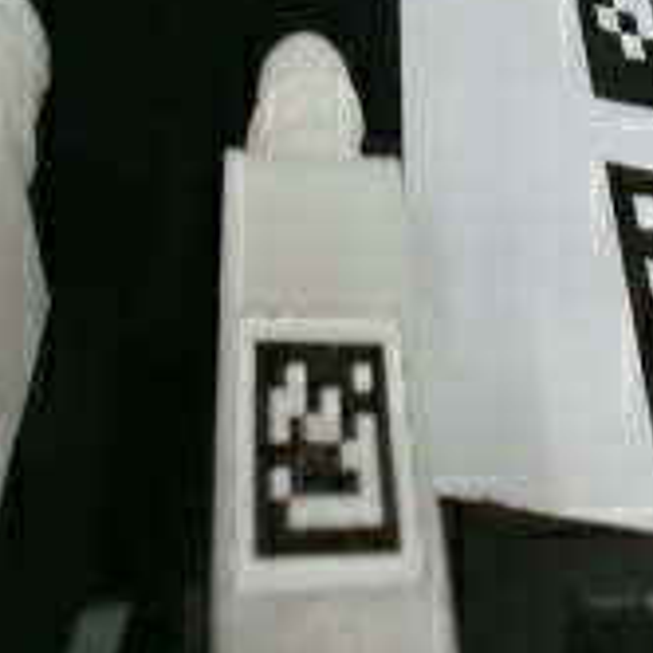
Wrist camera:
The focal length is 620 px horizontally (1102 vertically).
1. How far is the surface at (x=324, y=474) from where the picture was taken? Reply in plain English.
I'd say 8.1 cm.
2. For the surface at (x=190, y=529) and the surface at (x=611, y=332), which is farther from the camera? Reply in plain English.
The surface at (x=611, y=332) is further away.
3. What is the distance between the camera and the surface at (x=293, y=139)? Reply in plain English.
Depth: 10.4 cm.
4. Compute the norm of the vector from the surface at (x=293, y=139) to the surface at (x=72, y=458). Reply in plain English.
Estimated: 5.3 cm.
5. quick check: the surface at (x=485, y=178) or the surface at (x=72, y=458) closer to cam? Reply in plain English.
Should be the surface at (x=72, y=458).
